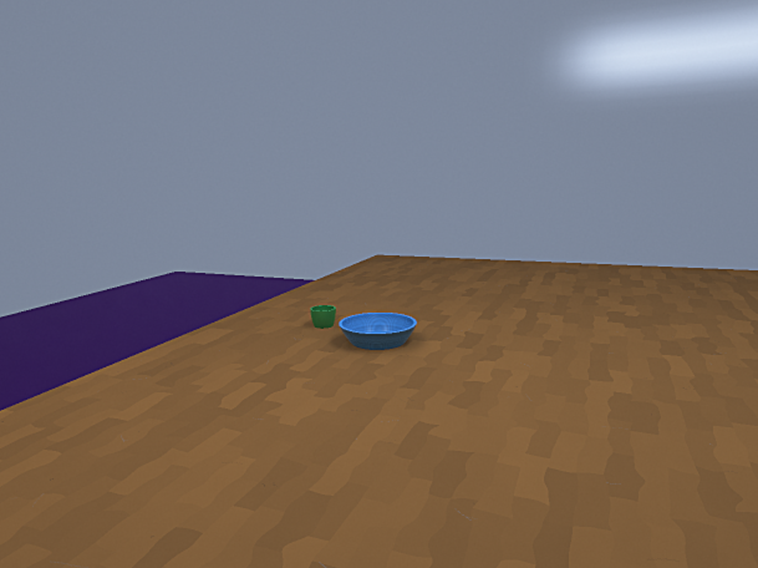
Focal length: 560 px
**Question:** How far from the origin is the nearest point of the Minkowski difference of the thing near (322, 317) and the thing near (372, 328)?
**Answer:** ~0.052 m.

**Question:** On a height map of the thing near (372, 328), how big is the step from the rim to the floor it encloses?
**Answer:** ~0.028 m.

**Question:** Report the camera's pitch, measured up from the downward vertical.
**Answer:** ~78°.

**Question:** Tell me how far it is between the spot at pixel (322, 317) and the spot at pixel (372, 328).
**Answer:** ~0.093 m.

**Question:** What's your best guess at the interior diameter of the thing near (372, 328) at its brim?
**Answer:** ~0.117 m.

